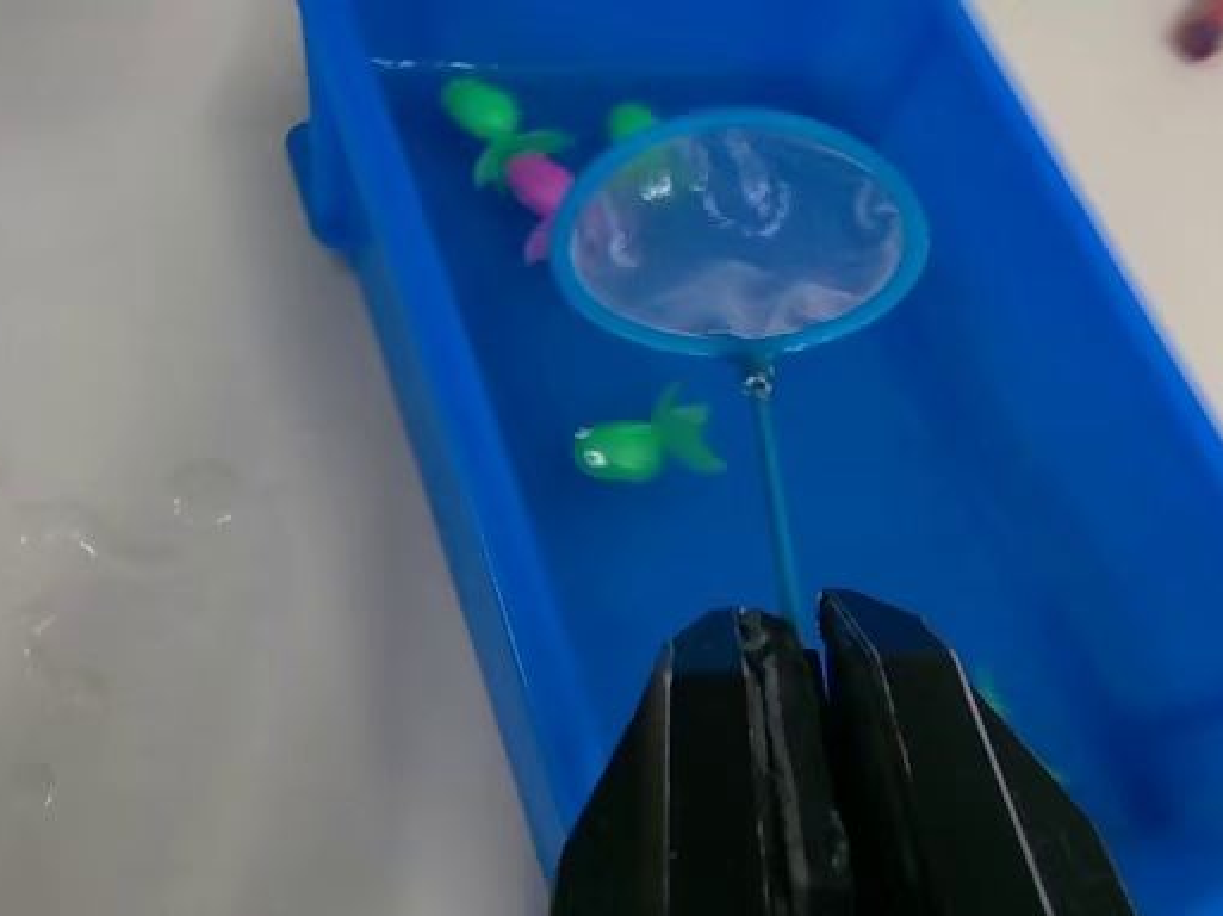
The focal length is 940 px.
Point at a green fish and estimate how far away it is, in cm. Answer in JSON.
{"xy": [618, 452], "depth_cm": 23.9}
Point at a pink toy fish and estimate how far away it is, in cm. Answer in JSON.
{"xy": [539, 180], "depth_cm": 25.8}
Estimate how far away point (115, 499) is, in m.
0.226
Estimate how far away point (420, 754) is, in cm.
22.2
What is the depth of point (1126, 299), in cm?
25.5
